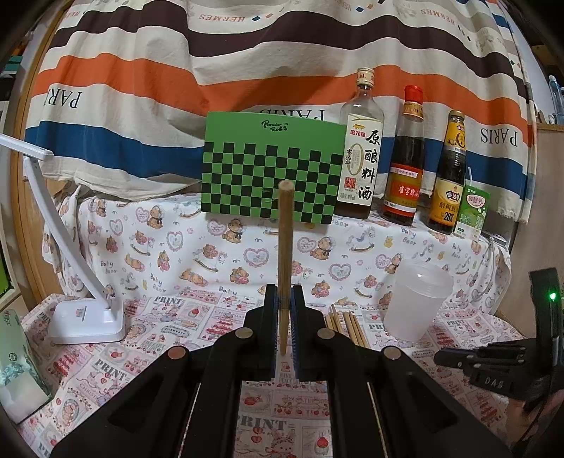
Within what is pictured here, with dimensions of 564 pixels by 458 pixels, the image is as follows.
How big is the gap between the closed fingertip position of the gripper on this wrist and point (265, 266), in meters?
0.193

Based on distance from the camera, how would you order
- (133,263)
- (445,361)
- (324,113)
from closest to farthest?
(445,361) < (133,263) < (324,113)

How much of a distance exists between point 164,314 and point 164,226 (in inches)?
5.31

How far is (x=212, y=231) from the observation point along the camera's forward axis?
0.302m

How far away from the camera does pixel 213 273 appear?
1.069ft

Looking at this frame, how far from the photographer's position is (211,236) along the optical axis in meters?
0.305

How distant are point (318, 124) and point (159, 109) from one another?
9.49 inches

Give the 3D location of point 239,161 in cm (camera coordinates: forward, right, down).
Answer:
(24.9, -5.0, -9.0)

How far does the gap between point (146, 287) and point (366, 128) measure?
0.455 meters

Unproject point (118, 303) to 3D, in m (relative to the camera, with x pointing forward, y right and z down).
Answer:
(0.240, -0.237, 0.100)

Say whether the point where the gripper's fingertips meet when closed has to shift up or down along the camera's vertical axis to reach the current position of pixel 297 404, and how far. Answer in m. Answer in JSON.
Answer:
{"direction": "down", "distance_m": 0.134}

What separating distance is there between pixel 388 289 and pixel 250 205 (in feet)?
0.906

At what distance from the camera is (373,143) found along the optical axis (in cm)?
28.7

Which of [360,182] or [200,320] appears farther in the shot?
[360,182]

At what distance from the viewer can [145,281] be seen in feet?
1.087

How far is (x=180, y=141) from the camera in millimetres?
299

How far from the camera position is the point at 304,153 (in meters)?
0.246

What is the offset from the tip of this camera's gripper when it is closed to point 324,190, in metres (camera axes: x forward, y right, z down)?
(0.133, 0.055, -0.091)

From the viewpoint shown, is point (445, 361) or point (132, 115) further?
point (132, 115)

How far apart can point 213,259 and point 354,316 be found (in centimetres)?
24.1

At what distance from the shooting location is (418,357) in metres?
0.223

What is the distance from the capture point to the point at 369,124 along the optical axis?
277 millimetres

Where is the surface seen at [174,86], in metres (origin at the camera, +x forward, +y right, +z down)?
(0.244, -0.164, -0.230)

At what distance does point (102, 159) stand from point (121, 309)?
0.779 feet

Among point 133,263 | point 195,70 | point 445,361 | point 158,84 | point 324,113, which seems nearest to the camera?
point 445,361

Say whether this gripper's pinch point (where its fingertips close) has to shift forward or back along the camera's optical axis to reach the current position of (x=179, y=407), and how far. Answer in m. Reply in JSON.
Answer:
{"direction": "back", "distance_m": 0.088}
